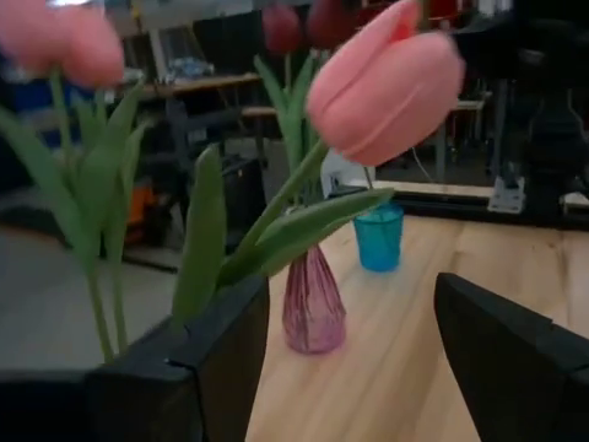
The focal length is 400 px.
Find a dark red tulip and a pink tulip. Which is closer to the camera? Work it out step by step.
Dark red tulip: pixel (327, 30), depth ≈ 29.7 cm
Pink tulip: pixel (387, 85), depth ≈ 10.7 cm
Depths: 10.7 < 29.7
Closer: pink tulip
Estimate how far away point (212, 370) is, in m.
0.063
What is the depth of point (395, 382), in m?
0.357
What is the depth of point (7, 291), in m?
2.322
